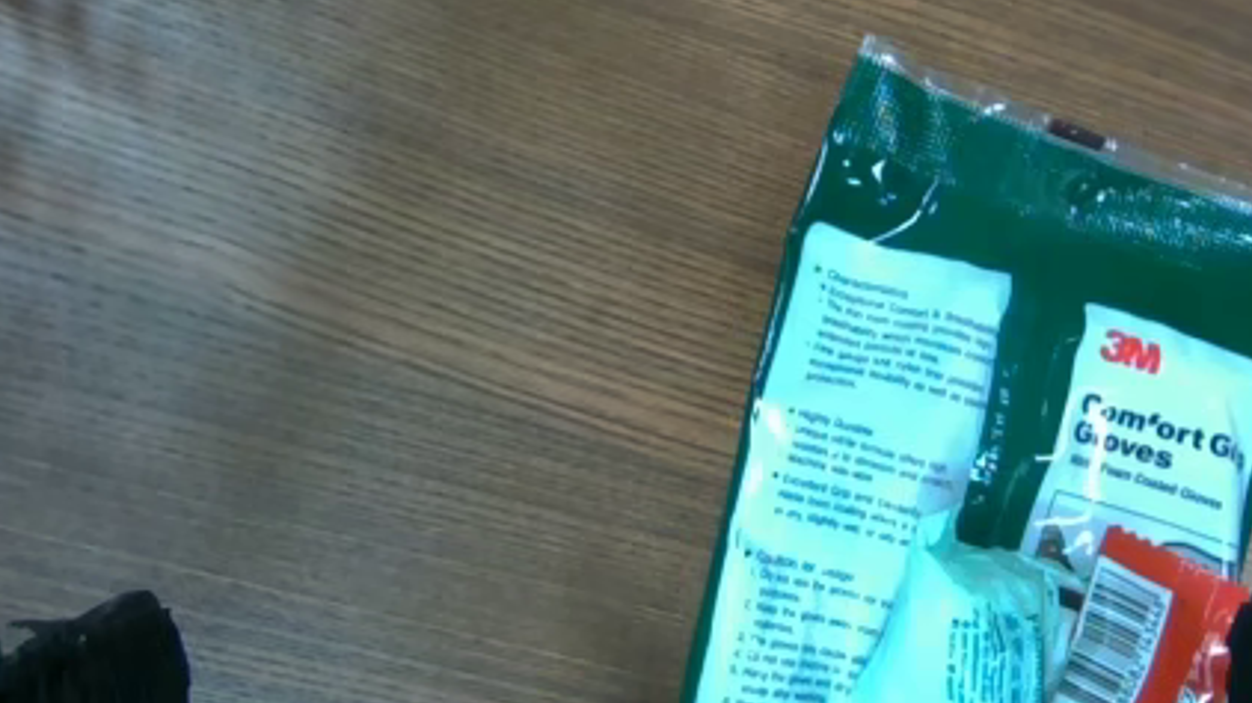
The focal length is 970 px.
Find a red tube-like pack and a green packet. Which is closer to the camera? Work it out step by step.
Red tube-like pack: at (1137, 698), depth ≈ 18.7 cm
Green packet: at (1033, 348), depth ≈ 23.1 cm
Compare the depths: 18.7 < 23.1
Answer: red tube-like pack
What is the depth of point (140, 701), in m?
0.082
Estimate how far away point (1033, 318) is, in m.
0.232
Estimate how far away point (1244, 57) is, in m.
0.265
